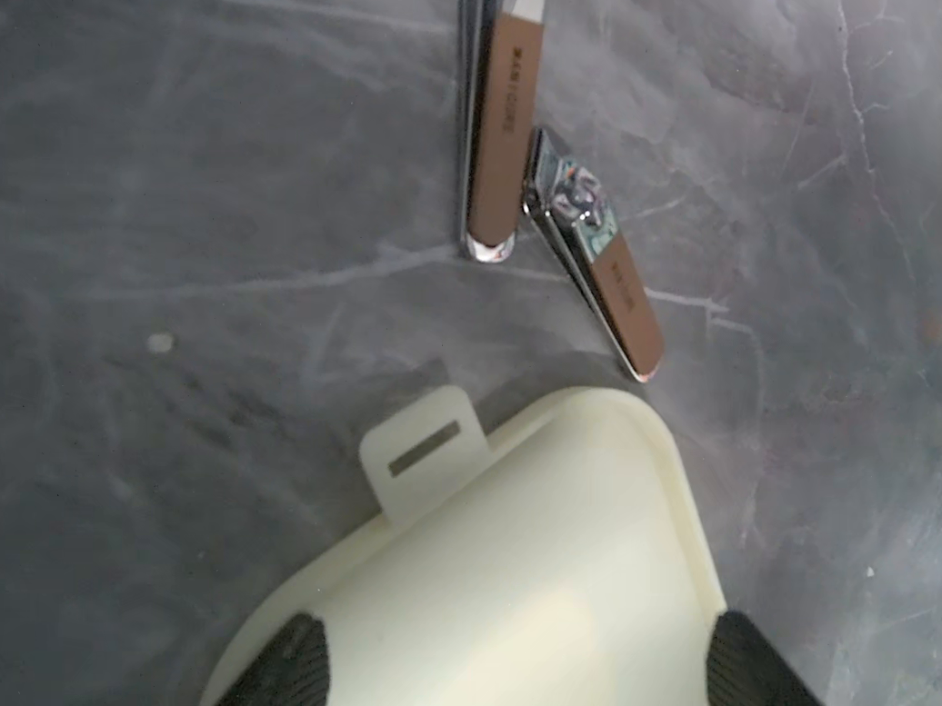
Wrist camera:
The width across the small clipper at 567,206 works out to 0.013 metres.
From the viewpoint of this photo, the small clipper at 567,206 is 0.115 metres away.
